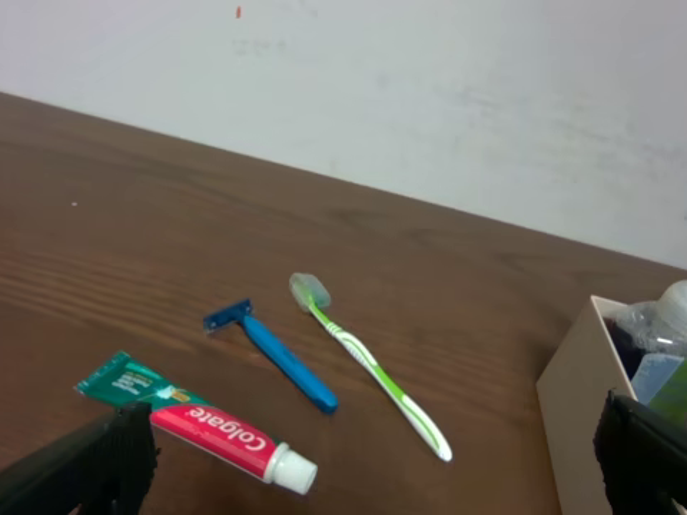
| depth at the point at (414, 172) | 605 mm |
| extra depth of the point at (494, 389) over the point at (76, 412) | 82 mm |
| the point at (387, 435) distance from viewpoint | 296 mm |
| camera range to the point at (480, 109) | 553 mm |
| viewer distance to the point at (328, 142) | 602 mm |
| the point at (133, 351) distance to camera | 313 mm |
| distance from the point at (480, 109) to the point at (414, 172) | 112 mm |
